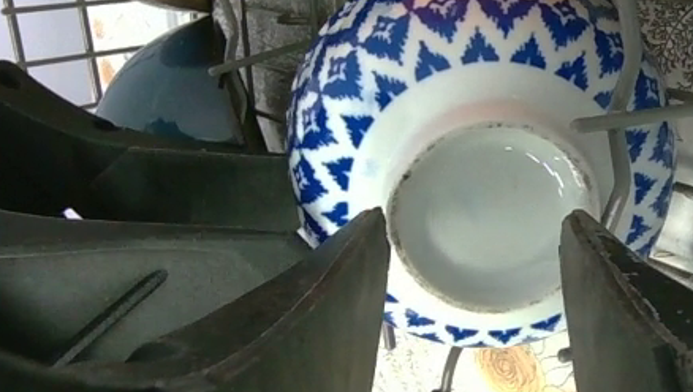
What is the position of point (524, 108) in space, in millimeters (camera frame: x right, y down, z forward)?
(39, -19, 146)

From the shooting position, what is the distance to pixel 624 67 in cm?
14.2

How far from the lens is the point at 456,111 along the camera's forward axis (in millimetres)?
150

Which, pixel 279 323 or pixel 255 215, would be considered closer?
pixel 279 323

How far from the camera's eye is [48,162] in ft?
0.73

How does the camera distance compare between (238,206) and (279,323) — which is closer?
(279,323)

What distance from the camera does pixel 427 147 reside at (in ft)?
0.48

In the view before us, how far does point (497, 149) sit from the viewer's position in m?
0.15

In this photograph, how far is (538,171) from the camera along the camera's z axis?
0.15 metres

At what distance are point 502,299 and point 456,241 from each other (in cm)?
1.7

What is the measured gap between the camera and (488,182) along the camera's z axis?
150mm

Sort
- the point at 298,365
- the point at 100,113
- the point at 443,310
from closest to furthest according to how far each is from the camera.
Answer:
the point at 298,365 < the point at 443,310 < the point at 100,113

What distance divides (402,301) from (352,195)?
3.2 centimetres

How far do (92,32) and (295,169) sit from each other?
0.31m

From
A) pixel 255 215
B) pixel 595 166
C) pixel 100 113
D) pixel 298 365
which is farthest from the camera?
pixel 100 113

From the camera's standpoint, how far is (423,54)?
0.513 feet

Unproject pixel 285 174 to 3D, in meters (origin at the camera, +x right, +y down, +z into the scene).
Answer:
(-0.017, -0.007, 0.208)

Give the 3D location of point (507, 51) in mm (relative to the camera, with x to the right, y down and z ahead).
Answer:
(37, -33, 151)

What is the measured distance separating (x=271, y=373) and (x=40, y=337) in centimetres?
14.0

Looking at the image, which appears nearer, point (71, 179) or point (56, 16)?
point (71, 179)

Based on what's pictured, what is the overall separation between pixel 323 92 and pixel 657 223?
0.293 feet

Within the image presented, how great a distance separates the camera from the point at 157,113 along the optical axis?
0.28m
